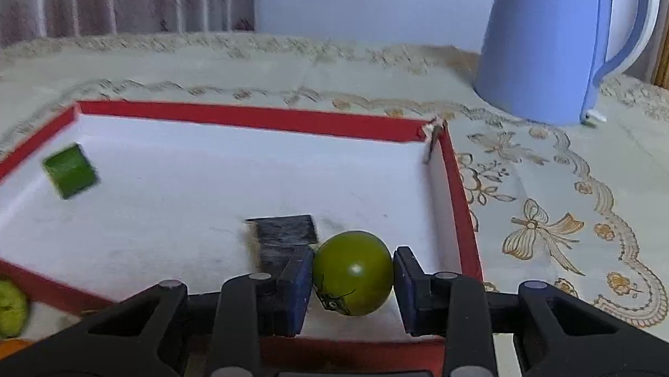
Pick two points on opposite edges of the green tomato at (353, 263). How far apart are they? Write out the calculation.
True span ≈ 3.0 cm
Endpoints: (353, 231), (353, 316)
Span in pixels = 316 - 231 = 85 px
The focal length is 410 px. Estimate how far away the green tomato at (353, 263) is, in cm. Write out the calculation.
Distance = focal length × true span / span in pixels = 410 × 3.0 / 85 = 14.5 cm
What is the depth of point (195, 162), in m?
0.29
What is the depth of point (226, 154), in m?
0.30
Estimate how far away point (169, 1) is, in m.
1.07
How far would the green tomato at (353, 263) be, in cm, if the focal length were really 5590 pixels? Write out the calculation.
Distance = focal length × true span / span in pixels = 5590 × 3.0 / 85 = 197.3 cm
